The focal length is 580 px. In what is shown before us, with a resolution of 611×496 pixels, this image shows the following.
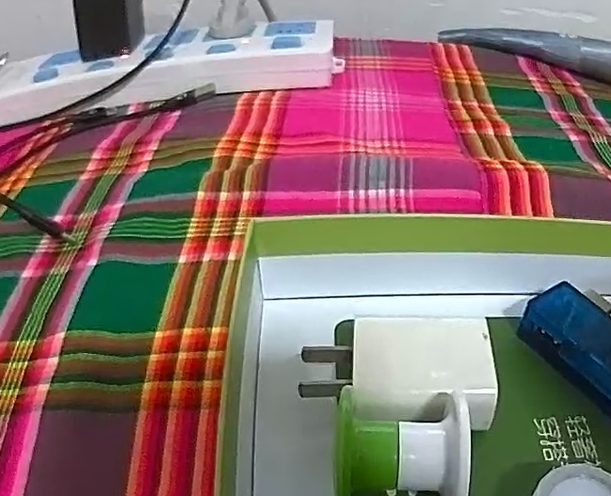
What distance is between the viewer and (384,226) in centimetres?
18.3

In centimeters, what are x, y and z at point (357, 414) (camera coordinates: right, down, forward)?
(1.3, 4.2, 14.4)

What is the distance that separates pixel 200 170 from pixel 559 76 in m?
0.278

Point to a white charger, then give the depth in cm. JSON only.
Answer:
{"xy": [423, 356], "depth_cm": 15.3}

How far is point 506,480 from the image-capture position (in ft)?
0.464

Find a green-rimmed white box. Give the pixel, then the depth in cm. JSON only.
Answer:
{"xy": [470, 233], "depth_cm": 18.4}

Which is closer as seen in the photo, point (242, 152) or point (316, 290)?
point (316, 290)

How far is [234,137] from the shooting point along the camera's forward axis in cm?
30.4

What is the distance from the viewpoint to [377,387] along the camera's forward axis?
0.146 m

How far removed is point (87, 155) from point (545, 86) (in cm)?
30.0

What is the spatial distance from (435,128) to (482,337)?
0.610ft

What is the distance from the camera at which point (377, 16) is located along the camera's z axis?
0.537 meters

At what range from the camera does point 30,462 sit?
159mm

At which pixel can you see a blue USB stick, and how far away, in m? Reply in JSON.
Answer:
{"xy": [592, 356], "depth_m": 0.157}

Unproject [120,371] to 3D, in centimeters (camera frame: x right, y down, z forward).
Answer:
(-6.3, 3.7, 18.4)

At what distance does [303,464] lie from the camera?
0.494 feet

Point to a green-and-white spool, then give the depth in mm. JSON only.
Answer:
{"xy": [394, 450], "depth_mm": 126}

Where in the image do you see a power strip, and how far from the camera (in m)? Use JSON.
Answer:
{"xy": [159, 73], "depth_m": 0.353}

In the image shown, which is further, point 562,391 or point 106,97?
point 106,97

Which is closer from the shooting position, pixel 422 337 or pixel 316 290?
pixel 422 337

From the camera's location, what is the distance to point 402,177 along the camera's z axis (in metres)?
0.257

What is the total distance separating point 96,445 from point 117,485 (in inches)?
0.64
